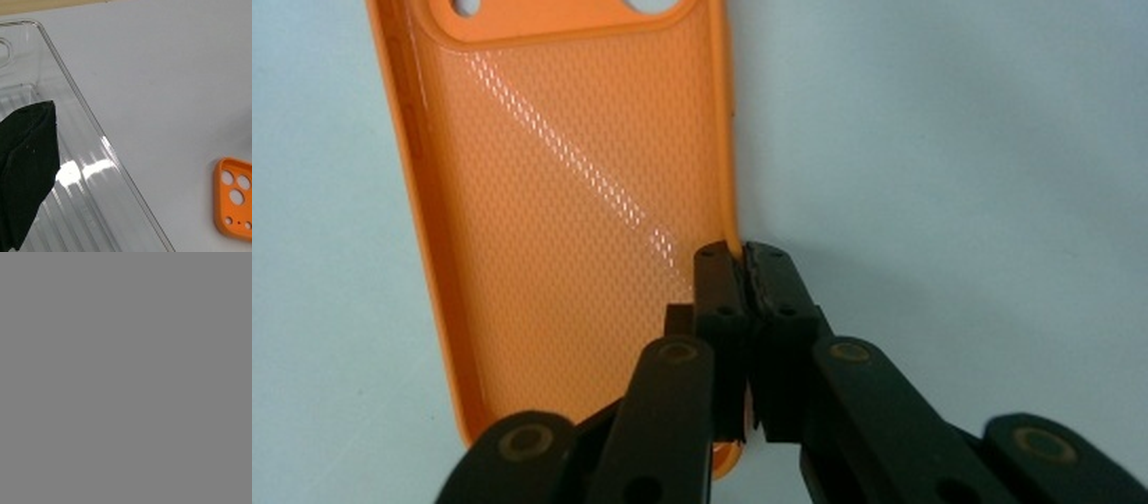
The point at (92, 34) is how far from the camera (centimeters)? Roughly is fine. Number only.
Answer:
36
How far is the point at (92, 34) to the point at (126, 96) (centimeters)? Roughly is fine. Number only.
Answer:
10
Tell me how far into the scene the point at (126, 96) sits, measured from the camera. Measure in centimeters. Roughly is fine. Number only.
Answer:
31
From the viewpoint of this shot, is the point at (96, 39) under 70 cm away?
Answer:
yes
Compute the depth of the point at (100, 64) in camera coordinates. Measure in centimeters. Roughly is fine. Number only.
Answer:
33
I want to know how far the point at (190, 182) is from the point at (245, 61). Measure in centimeters. Roughly is fine. Number only.
Answer:
22
Find the depth of the point at (245, 61). Measure in centimeters. Roughly is fine. Number only.
Answer:
41
